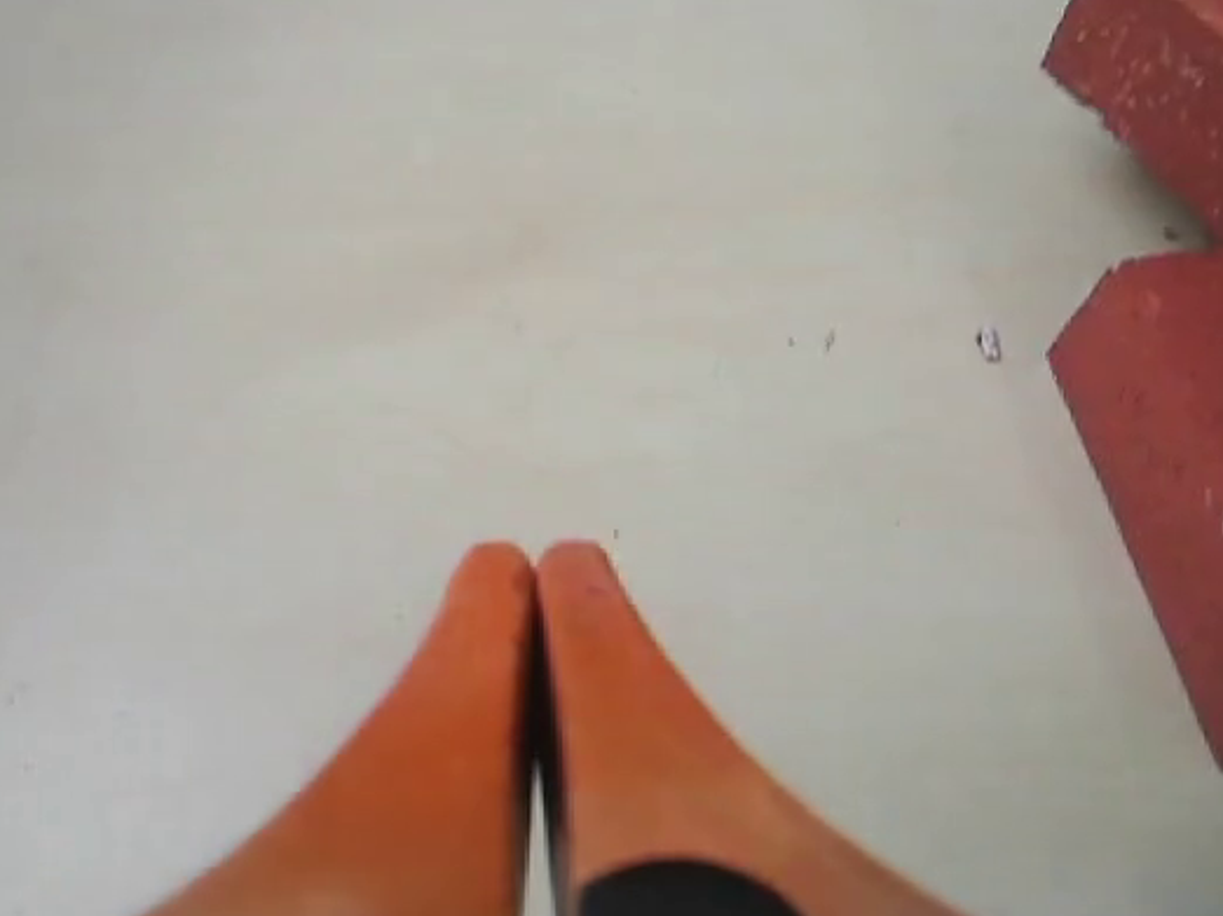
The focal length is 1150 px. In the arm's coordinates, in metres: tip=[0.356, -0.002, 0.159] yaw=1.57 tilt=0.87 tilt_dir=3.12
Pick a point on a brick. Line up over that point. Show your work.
Brick: at (1163, 361)
Spot straight below the gripper: (510, 826)
Error right in the image ≈ 0.157 m
Error up in the image ≈ 0.098 m
Image right, in the arm's axes = (cos(yaw), sin(yaw)) = (cos(1.57), sin(1.57)) = (0.001, 1.000)
Image up, in the arm's axes = (-sin(yaw), cos(yaw)) = (-1.000, 0.001)
Move = error right × image right + error up × image up = 0.157 × (0.001, 1.000) + 0.098 × (-1.000, 0.001) = (-0.098, 0.157) m
Goal = tip + move = (0.356, -0.002) + (-0.098, 0.157) = (0.258, 0.155) m
Length of the move = √((-0.098)² + 0.157²) = 0.185 m
Lined up to begin with (within 0.02 m)? 0.185 ≥ 0.02, so no
